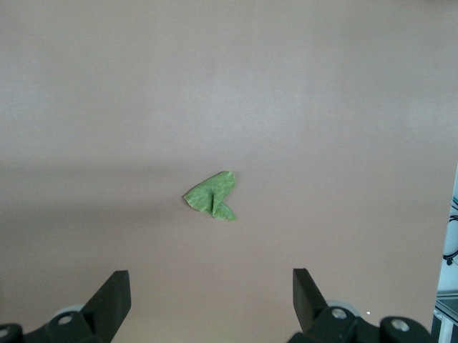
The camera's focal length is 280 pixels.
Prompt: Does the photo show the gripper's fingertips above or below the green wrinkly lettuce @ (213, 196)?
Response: below

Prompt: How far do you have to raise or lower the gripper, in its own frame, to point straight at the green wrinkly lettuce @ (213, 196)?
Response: 4.2 centimetres down

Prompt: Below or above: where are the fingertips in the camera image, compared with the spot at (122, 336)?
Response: above

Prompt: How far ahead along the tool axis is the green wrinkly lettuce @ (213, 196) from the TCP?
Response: 43.6 centimetres

